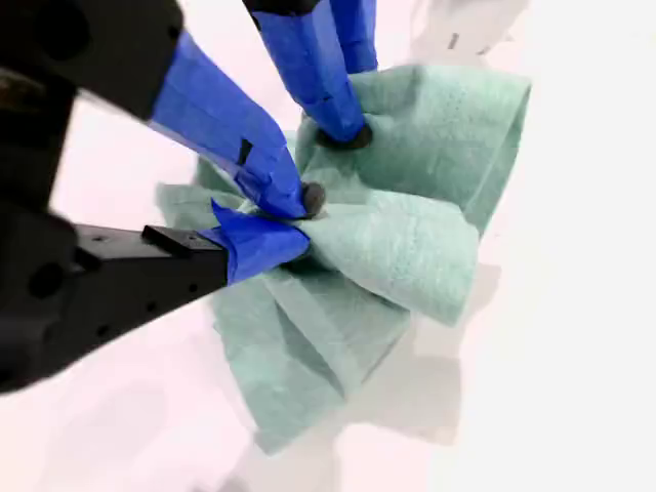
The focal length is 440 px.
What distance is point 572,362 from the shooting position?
0.555 feet

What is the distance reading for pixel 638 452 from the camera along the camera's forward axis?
14.9 cm

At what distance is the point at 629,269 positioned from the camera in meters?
0.180

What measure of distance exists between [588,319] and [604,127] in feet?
0.353

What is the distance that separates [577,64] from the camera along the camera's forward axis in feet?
0.803

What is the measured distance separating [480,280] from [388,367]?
0.191 feet

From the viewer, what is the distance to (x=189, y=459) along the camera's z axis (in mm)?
198

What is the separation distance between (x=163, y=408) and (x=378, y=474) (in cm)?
11.0

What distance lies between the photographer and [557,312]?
0.591ft

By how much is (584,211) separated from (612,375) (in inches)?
3.03

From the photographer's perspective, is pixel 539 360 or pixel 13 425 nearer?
pixel 539 360

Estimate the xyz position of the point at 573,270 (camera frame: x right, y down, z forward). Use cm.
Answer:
(9.3, 1.5, 18.7)

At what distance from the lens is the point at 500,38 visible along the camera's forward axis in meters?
0.275

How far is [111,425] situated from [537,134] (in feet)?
0.872

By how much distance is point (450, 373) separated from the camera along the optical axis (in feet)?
0.593

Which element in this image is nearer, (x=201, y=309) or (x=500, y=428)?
(x=500, y=428)

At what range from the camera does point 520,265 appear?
19.5 centimetres

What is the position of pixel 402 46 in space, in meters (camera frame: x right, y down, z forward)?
(0.035, -0.142, 0.302)

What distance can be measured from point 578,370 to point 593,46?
7.62 inches

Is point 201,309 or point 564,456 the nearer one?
point 564,456

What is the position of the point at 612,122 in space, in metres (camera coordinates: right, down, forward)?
(0.126, -0.061, 0.218)
